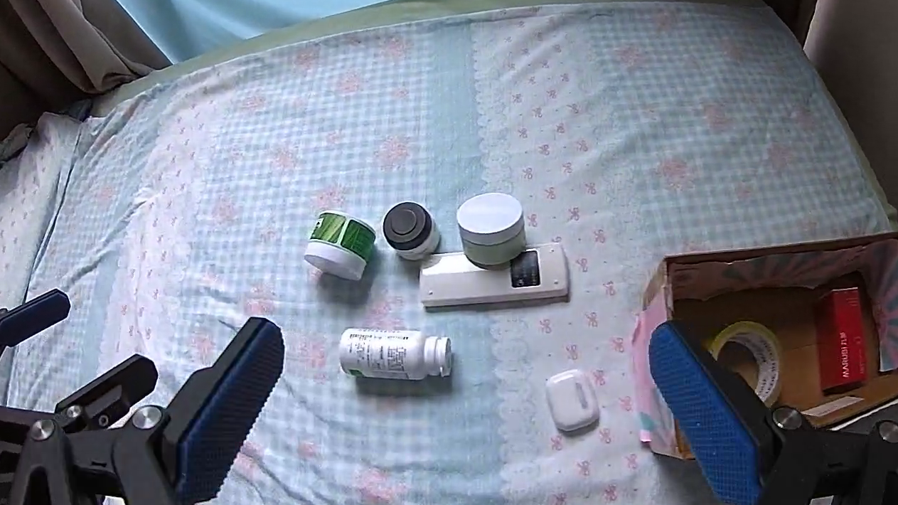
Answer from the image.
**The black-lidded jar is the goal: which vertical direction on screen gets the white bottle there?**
Up.

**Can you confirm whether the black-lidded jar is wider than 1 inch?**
Yep.

